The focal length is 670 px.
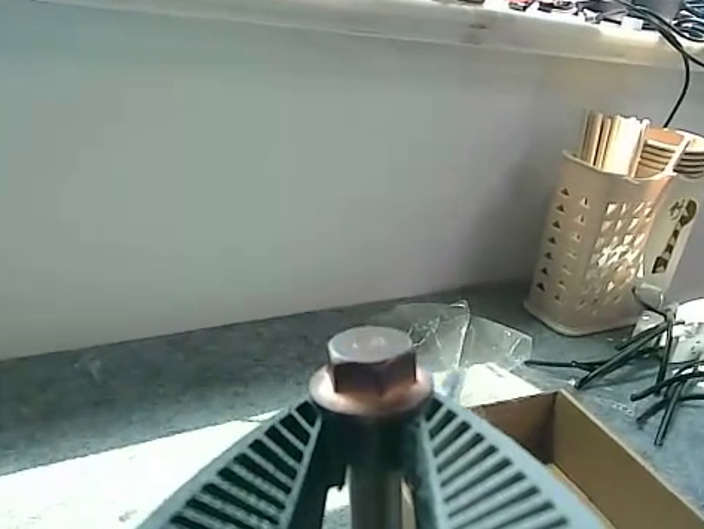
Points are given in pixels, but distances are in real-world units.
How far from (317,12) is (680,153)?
0.35 metres

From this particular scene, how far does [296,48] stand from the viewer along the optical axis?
19.25 inches

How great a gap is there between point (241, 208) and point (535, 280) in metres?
0.30

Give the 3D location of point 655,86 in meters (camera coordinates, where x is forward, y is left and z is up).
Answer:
(0.703, -0.322, 0.188)

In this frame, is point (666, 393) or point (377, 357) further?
point (666, 393)

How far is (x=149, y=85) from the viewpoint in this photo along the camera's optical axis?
45.3 cm

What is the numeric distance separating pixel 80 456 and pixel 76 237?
152 millimetres

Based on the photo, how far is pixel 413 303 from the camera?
0.64 metres

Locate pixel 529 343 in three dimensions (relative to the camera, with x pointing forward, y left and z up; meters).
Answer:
(0.521, -0.140, -0.063)

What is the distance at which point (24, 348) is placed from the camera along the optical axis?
1.591ft

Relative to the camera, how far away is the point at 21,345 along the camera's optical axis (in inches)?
19.03

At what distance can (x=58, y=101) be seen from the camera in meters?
0.43

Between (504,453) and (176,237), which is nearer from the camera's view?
(504,453)

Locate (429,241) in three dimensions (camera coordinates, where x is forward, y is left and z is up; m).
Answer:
(0.637, -0.075, 0.022)

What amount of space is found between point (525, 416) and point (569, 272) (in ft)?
0.69

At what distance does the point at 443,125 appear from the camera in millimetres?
585

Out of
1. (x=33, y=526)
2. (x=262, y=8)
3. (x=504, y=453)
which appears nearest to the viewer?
(x=504, y=453)

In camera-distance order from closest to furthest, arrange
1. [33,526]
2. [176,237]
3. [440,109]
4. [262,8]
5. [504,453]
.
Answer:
[504,453]
[33,526]
[262,8]
[176,237]
[440,109]

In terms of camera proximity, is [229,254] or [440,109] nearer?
[229,254]

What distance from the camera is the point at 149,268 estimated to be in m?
0.51

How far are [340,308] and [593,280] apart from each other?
0.763 ft

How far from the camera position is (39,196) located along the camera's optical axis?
0.45 meters

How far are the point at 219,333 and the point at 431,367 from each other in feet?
0.57
